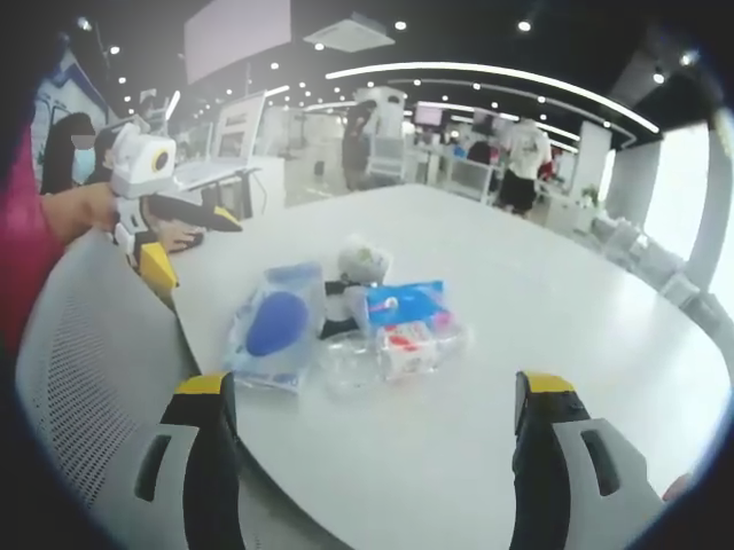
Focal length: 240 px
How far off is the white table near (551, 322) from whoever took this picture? approx. 346 mm
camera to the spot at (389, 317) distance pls approx. 301 mm
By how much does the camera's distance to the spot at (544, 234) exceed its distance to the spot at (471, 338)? approx. 483 mm
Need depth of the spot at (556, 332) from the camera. approx. 322 mm
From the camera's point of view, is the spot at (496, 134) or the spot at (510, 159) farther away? the spot at (496, 134)
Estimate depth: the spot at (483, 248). approx. 591 mm
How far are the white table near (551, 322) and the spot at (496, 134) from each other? approx. 3320 mm
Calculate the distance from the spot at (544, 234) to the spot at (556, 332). approx. 655 mm
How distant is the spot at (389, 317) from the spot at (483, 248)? approx. 414 mm
